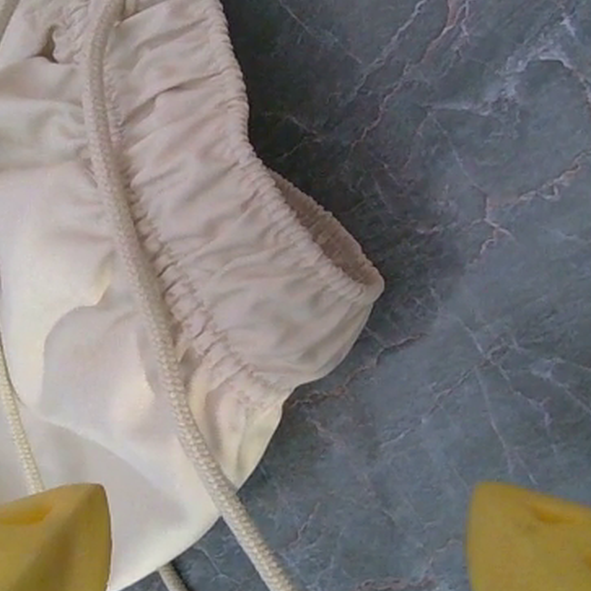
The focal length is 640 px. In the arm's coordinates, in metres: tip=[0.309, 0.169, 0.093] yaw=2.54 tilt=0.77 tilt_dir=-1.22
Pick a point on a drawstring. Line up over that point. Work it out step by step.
Drawstring: at (155, 319)
Going straight down, the gripper lands at: (485, 409)
Error right in the image ~ -0.059 m
Error up in the image ~ 0.022 m
Image right, in the arm's axes = (cos(yaw), sin(yaw)) = (cos(2.54), sin(2.54)) = (-0.824, 0.566)
Image up, in the arm's axes = (-sin(yaw), cos(yaw)) = (-0.566, -0.824)
Move = error right * image right + error up * image up = -0.059 * (-0.824, 0.566) + 0.022 * (-0.566, -0.824) = (0.036, -0.052) m
Goal = tip + move = (0.309, 0.169) + (0.036, -0.052) = (0.345, 0.117) m
Length of the move = sqrt(0.036**2 + (-0.052)**2) = 0.063 m
Already lined up (within 0.02 m)? 0.063 >= 0.02, so no
